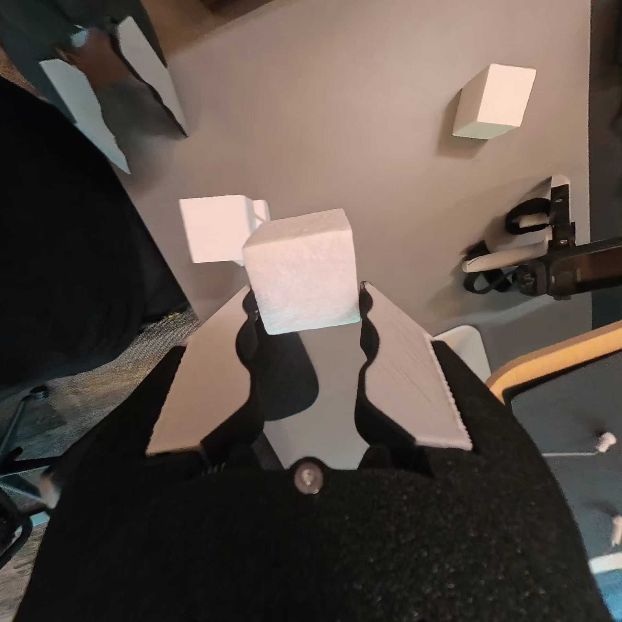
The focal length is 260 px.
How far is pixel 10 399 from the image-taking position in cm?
129.5

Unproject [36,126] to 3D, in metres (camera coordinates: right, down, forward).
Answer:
(-0.275, -0.185, 0.262)

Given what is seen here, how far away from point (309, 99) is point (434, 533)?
38.4 cm

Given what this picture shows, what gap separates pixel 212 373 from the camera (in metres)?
0.080

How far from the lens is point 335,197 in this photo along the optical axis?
0.338 metres

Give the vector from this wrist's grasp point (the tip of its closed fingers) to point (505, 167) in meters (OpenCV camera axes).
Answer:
(0.250, -0.170, 0.182)

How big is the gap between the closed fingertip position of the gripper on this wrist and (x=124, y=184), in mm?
318

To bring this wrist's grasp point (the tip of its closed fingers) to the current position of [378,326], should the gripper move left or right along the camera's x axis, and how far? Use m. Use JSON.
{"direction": "right", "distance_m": 0.027}

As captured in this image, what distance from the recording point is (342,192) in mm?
336

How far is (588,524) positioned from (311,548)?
0.436 meters

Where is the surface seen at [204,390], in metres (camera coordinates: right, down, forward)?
(-0.030, 0.023, 0.074)

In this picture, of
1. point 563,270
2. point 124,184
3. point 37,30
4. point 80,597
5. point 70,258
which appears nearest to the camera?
point 80,597

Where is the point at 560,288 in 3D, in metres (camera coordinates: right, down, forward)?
(0.245, -0.022, 0.256)

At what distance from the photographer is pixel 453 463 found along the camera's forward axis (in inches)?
2.30

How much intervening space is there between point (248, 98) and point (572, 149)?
40.7 cm

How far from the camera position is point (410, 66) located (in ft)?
0.973

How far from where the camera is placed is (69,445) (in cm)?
140.6

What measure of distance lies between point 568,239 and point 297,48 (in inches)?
13.76

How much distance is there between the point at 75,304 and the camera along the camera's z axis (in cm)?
28.2

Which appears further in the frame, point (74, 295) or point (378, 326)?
point (74, 295)

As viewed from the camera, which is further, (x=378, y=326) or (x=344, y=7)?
(x=344, y=7)

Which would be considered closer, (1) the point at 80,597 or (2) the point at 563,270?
(1) the point at 80,597

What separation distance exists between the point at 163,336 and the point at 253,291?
1301 mm

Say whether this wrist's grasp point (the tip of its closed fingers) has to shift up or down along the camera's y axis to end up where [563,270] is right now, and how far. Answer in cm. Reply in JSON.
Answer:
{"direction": "up", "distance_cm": 2.5}

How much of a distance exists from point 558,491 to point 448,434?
2.2 centimetres

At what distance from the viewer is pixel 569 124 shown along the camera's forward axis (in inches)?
12.68

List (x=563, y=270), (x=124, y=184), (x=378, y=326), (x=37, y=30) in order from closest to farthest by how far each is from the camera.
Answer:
1. (x=378, y=326)
2. (x=37, y=30)
3. (x=563, y=270)
4. (x=124, y=184)
